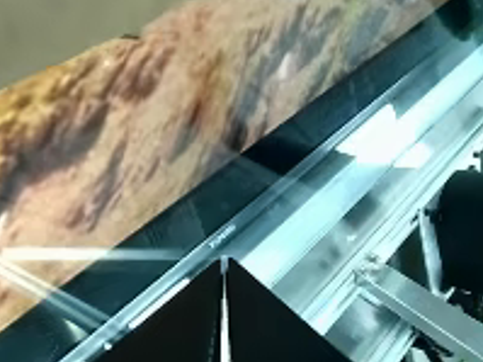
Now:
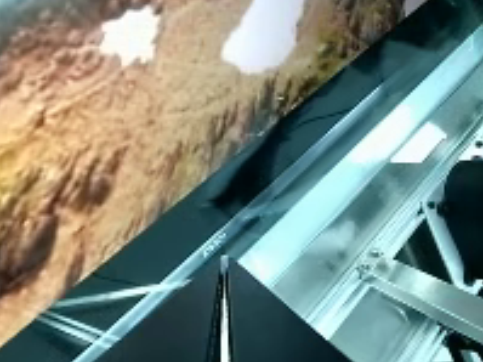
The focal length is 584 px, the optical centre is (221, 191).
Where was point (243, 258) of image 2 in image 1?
[249, 255]
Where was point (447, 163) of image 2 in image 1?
[445, 171]
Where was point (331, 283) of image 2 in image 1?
[324, 282]
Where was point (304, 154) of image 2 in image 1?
[319, 146]
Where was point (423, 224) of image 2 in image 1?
[415, 231]
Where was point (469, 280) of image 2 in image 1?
[445, 288]
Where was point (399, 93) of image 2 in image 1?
[417, 90]
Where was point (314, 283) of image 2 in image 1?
[308, 280]
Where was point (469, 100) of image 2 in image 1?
[472, 107]
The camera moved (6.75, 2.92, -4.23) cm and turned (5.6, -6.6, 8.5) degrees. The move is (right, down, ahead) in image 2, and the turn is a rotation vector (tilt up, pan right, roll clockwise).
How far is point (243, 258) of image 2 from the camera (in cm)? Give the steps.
Match in image 1: (249, 255)
Lens distortion: small
Corrected for the turn = (249, 255) rotated by (-5.6, 6.6, -8.5) degrees = (332, 305)
Parallax in x = 332 - 243 = 89 px
Pixels from centre = 332 - 221 = 111 px
Depth = (focal length · move right - pixels from centre · move ahead) / parallax = (584 · 6.75 - 111 · (-4.23)) / 89 = (3942 - (-469.53)) / 89 = 4411.53 / 89 = 49.6 cm
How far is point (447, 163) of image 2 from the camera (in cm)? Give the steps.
Match in image 1: (445, 171)
Lens distortion: small
Corrected for the turn = (445, 171) rotated by (-5.6, 6.6, -8.5) degrees = (524, 189)
Parallax in x = 524 - 447 = 77 px
Pixels from centre = 524 - 221 = 303 px
Depth = (focal length · move right - pixels from centre · move ahead) / parallax = (584 · 6.75 - 303 · (-4.23)) / 77 = (3942 - (-1281.69)) / 77 = 5223.69 / 77 = 67.8 cm
